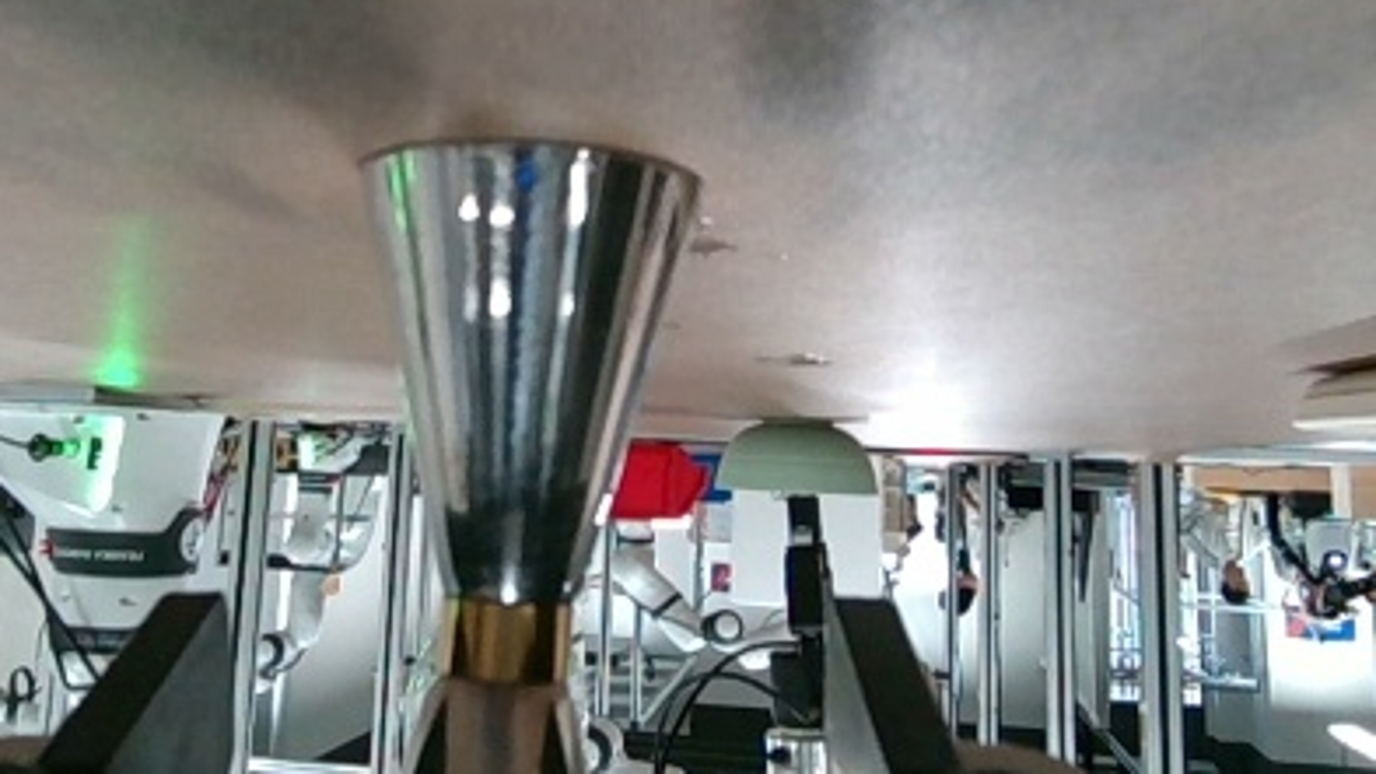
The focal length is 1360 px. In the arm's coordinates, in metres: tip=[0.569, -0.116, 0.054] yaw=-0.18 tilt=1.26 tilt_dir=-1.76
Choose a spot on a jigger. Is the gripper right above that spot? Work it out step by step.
Jigger: at (523, 387)
Where the gripper would land: (540, 204)
Gap right in the picture ≈ 0.000 m
Gap up in the picture ≈ 0.021 m (as if seen from straight overhead; perspective puts the point's pixel below the landing spot)
Picture right, in the arm's axes = (cos(yaw), sin(yaw)) = (cos(-0.18), sin(-0.18)) = (0.984, -0.179)
Picture up, in the arm's axes = (-sin(yaw), cos(yaw)) = (0.179, 0.984)
Move = gap right × picture right + gap up × picture up = 0.000 × (0.984, -0.179) + 0.021 × (0.179, 0.984) = (0.004, 0.021) m
Goal = tip + move = (0.569, -0.116) + (0.004, 0.021) = (0.573, -0.095) m
Distance to move = √(0.004² + 0.021²) = 0.021 m
Lined up (within 0.02 m)? 0.021 ≥ 0.02, so no
